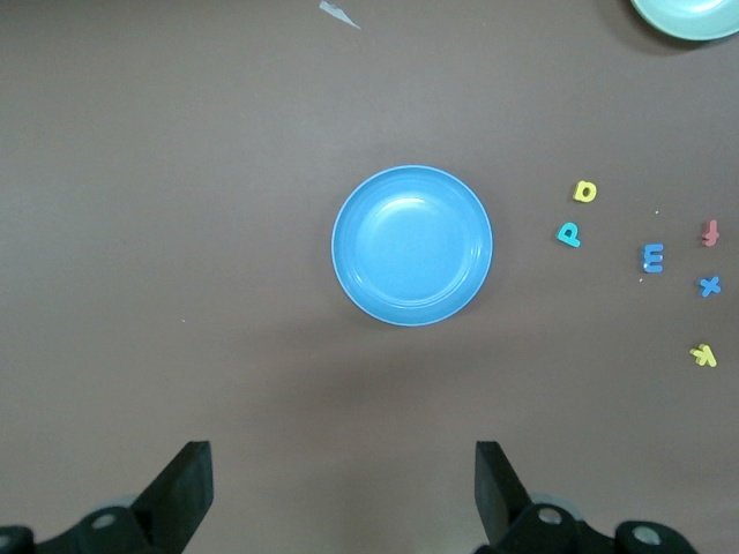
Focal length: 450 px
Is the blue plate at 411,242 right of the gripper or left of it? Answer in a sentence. The side of the gripper that the blue plate at 411,242 is on is the right.
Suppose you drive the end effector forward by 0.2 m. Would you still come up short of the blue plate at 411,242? yes
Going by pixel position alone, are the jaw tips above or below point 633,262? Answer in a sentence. The jaw tips appear below point 633,262 in the picture.
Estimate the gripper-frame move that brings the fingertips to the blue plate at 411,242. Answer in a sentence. The gripper should go 0.058 m to the right, 0.076 m up and 0.407 m forward.
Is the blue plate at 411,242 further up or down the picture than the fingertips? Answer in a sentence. In the picture, the blue plate at 411,242 appears further up.
